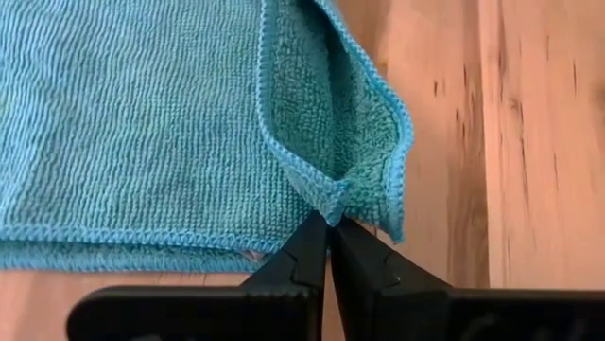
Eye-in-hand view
**Please tell me the depth of the spot at pixel (365, 108) as seen from the camera. [cm]**
11.6 centimetres

**Say the depth of the spot at pixel (481, 272). [cm]**
11.8 centimetres

**Checking: how far is the spot at pixel (245, 277) from my camera right now, in cm?**
11.1 centimetres

**distance from camera to the spot at pixel (325, 323), in cm?**
10.7 centimetres

**Quick check: how far is the spot at pixel (481, 272) from the spot at pixel (10, 138), in cm?**
18.5 centimetres

**So how far away from us is the spot at pixel (26, 73) in this picture, in cm?**
11.7 centimetres

**Camera-to-spot at pixel (521, 217) range, in cm?**
12.6 centimetres

